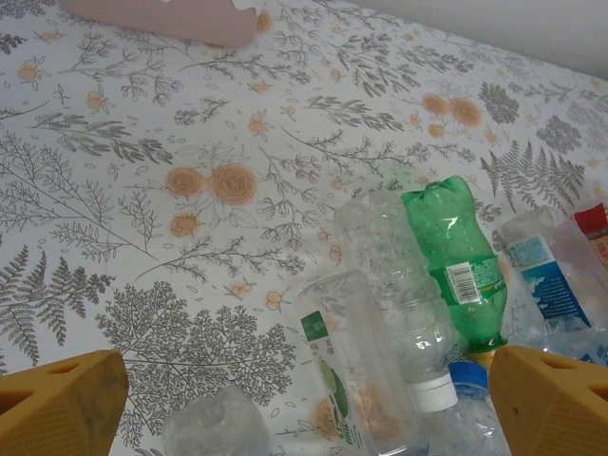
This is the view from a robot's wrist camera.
Depth-wise, along the approach, the crushed green bottle at pixel (457, 262) lies in front of the fingers by 185 mm.
To line up with the crushed green bottle at pixel (457, 262), the gripper must shift right.
